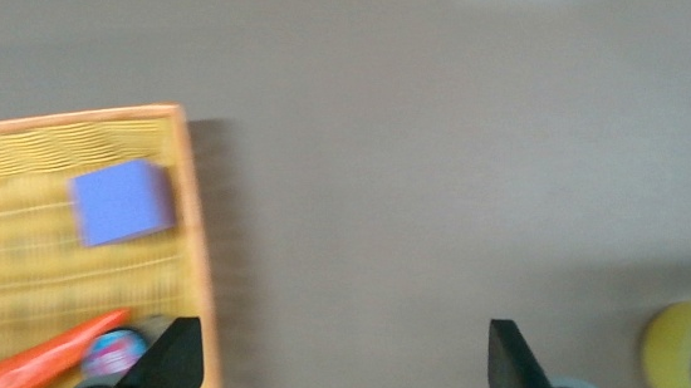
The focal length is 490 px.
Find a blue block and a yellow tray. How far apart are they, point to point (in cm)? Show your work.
Blue block: pixel (125, 201), depth ≈ 40.7 cm
Yellow tray: pixel (38, 283), depth ≈ 45.3 cm
Offset in the image plane ≈ 13.3 cm
Depth offset = 45.3 − 40.7 = 4.6 cm
Total distance = √(offset in the image plane² + depth offset²) = √(13.3² + 4.6²) = 14.1 cm
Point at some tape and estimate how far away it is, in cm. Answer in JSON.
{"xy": [689, 330], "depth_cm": 45.5}
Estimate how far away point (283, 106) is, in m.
0.494
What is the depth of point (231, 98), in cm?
49.1
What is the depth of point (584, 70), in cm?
52.3
